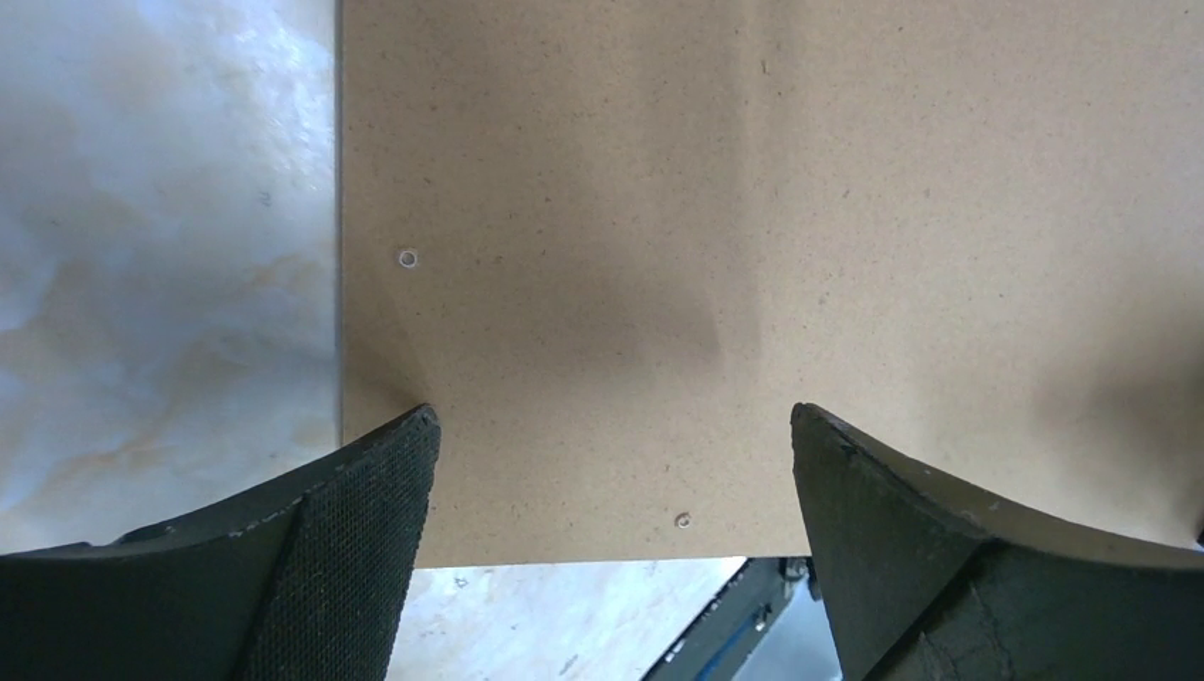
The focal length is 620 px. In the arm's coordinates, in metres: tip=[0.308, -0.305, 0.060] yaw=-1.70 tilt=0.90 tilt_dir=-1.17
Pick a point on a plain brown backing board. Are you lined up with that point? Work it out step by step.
Plain brown backing board: at (746, 206)
Going straight down, the gripper lands at: (571, 399)
Gap right in the image: about 0.045 m
Gap up in the image: about 0.045 m
Image right, in the arm's axes = (cos(yaw), sin(yaw)) = (cos(-1.70), sin(-1.70)) = (-0.129, -0.992)
Image up, in the arm's axes = (-sin(yaw), cos(yaw)) = (0.992, -0.129)
Move = gap right * image right + gap up * image up = 0.045 * (-0.129, -0.992) + 0.045 * (0.992, -0.129) = (0.039, -0.050) m
Target = tip + move = (0.308, -0.305) + (0.039, -0.050) = (0.347, -0.355) m
Length of the move = sqrt(0.039^2 + (-0.050)^2) = 0.063 m
Lined up (within 0.02 m)? 0.063 >= 0.02, so no
